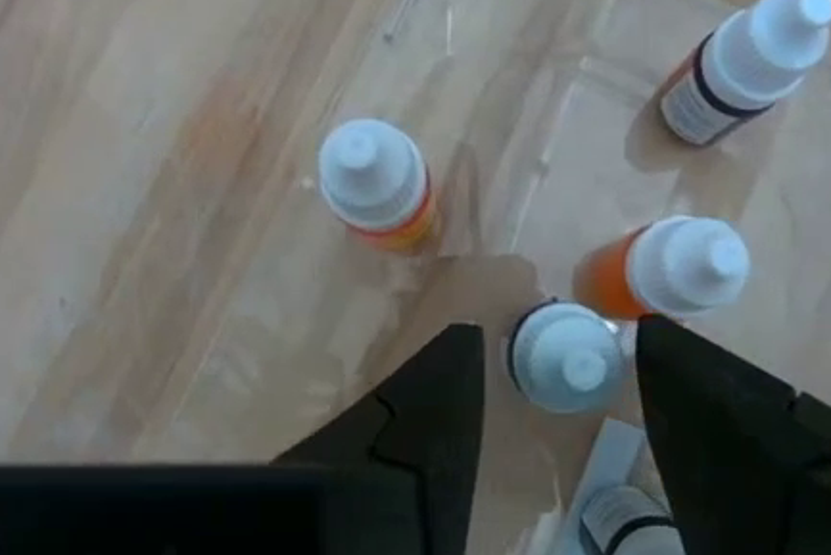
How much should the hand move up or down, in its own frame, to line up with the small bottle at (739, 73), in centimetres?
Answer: Up by 4.4 centimetres.
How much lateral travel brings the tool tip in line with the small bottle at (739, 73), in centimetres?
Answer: Right by 3.1 centimetres.
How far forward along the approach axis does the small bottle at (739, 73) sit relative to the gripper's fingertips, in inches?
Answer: Approximately 0.6 inches.
